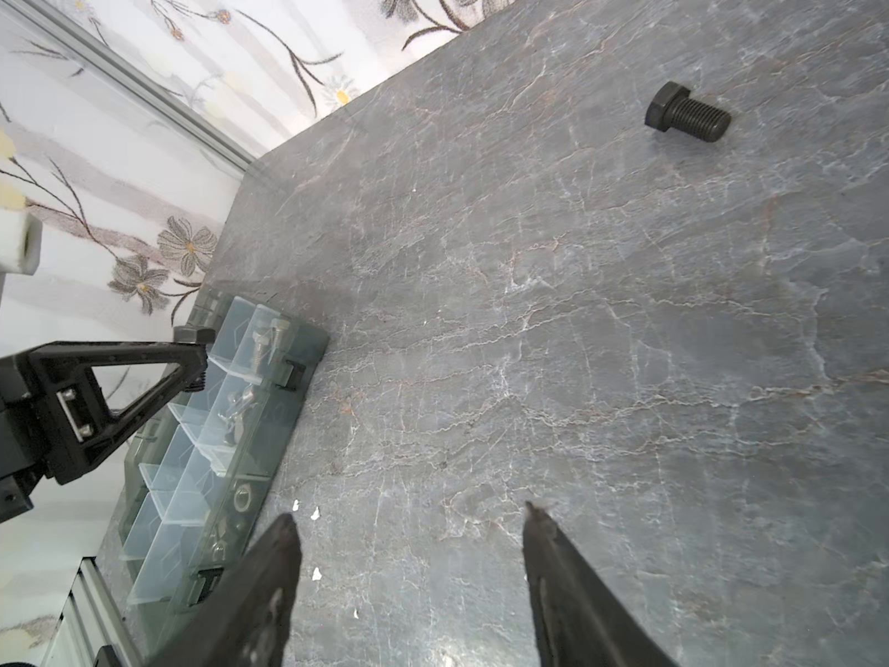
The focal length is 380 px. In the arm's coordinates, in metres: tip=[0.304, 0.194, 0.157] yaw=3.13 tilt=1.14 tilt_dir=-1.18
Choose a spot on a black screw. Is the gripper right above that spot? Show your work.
Black screw: pixel (678, 112)
Going straight down, the gripper lands at: (590, 541)
Error right in the image ≈ 0.106 m
Error up in the image ≈ 0.207 m
Image right, in the arm's axes = (cos(yaw), sin(yaw)) = (cos(3.13), sin(3.13)) = (-1.000, 0.012)
Image up, in the arm's axes = (-sin(yaw), cos(yaw)) = (-0.012, -1.000)
Move = error right × image right + error up × image up = 0.106 × (-1.000, 0.012) + 0.207 × (-0.012, -1.000) = (-0.108, -0.206) m
New position = tip + move = (0.304, 0.194) + (-0.108, -0.206) = (0.196, -0.012) m
Distance to move = √((-0.108)² + (-0.206)²) = 0.233 m
Lined up (within 0.02 m)? 0.233 ≥ 0.02, so no
